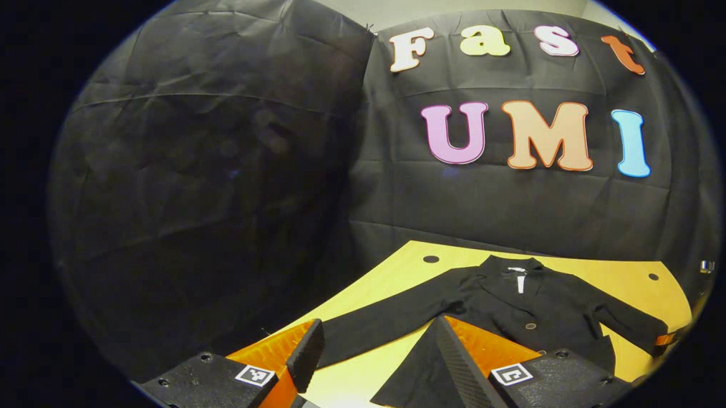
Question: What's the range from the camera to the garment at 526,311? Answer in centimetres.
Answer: 33.0

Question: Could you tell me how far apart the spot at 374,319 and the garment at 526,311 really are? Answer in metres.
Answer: 0.324

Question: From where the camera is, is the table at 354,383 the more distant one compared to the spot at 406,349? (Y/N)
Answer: N

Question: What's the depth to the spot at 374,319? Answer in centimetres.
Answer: 39.7

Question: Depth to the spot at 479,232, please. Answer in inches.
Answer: 32.3

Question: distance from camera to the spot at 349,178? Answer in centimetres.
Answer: 109.6

